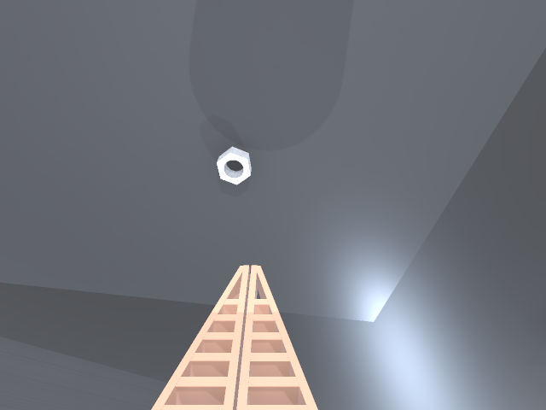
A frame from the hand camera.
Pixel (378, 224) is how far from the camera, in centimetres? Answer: 20.2 cm from the camera.
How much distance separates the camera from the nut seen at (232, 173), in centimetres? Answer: The camera is 17.3 cm from the nut seen at (232, 173).
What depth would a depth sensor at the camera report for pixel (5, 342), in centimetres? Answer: Close to 42.7 cm.
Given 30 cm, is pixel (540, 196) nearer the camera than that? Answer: yes
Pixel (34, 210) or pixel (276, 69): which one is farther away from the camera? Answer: It's pixel (34, 210).
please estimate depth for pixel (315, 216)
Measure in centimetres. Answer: Maybe 19.8 cm.
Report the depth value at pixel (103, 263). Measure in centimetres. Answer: The camera is 22.3 cm from pixel (103, 263).
